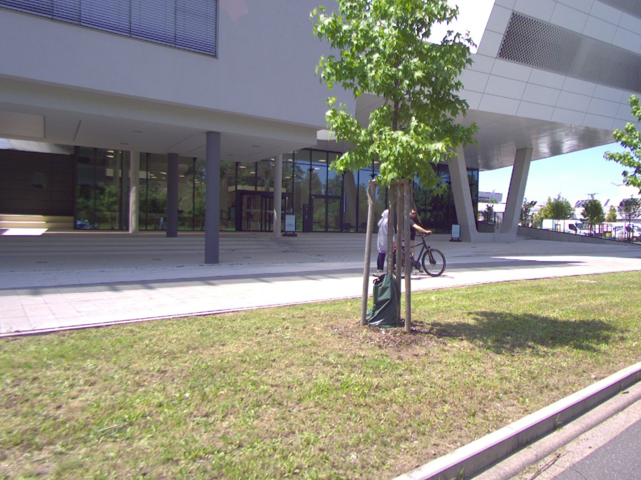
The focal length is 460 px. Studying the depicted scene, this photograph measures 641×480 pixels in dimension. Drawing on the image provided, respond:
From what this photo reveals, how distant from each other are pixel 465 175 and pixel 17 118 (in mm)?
24149

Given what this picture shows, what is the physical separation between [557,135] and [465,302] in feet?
87.7

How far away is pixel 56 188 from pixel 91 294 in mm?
25036

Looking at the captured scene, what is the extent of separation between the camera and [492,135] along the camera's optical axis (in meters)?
29.3

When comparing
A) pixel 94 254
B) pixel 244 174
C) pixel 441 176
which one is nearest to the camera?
pixel 441 176

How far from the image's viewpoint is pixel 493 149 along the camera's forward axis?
33.1m

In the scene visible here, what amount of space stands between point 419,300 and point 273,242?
14.6 m

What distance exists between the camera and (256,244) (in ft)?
70.2

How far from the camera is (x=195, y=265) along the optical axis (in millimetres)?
14806

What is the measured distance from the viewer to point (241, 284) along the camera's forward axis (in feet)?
31.7

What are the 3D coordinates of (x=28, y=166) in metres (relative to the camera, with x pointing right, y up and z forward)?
(-17.63, 4.35, 28.86)

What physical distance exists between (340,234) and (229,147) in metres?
12.5

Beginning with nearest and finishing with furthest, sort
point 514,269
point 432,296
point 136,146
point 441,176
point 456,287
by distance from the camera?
point 441,176
point 432,296
point 456,287
point 514,269
point 136,146

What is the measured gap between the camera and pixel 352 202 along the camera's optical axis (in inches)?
1653

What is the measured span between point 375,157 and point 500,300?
3753 mm

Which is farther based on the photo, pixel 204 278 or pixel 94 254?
pixel 94 254

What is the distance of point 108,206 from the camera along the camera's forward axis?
88.0ft

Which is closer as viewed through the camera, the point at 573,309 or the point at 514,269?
the point at 573,309

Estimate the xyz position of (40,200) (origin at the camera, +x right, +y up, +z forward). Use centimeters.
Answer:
(-1714, 238, 2923)

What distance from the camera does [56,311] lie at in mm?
6774

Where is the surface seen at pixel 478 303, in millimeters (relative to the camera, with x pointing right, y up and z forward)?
(2664, -1026, 7530)

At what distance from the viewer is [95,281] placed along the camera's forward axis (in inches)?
384

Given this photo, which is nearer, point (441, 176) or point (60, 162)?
point (441, 176)
